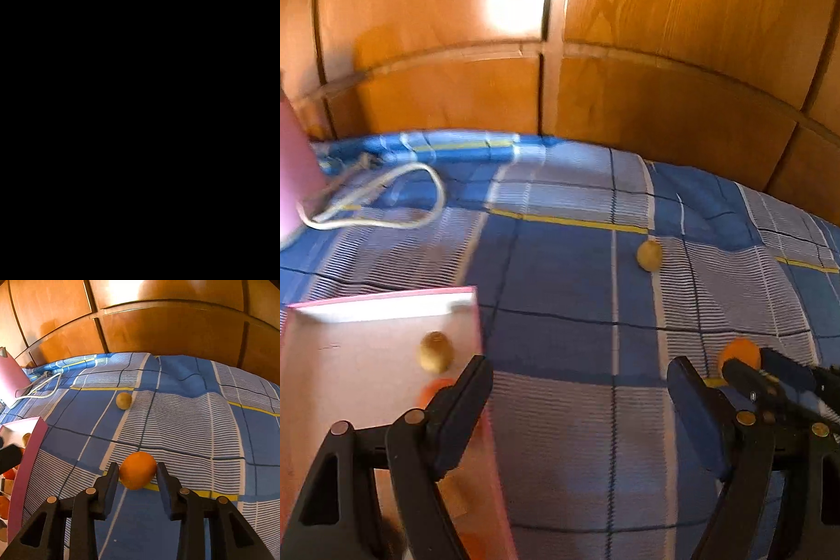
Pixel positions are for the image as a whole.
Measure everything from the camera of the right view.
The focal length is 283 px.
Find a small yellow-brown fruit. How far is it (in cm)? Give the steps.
Location: (648, 256)
Edge pixels: (649, 239), (649, 272)
Size in the image = 272 - 239 = 33 px
Actual size ≈ 3.0 cm
Depth = focal length * actual size / size in the image = 283 * 3.0 / 33 = 25.7 cm
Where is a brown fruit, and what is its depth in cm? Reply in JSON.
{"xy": [435, 352], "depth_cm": 16.2}
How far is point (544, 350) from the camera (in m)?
0.200
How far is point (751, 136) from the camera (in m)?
0.329
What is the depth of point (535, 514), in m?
0.127
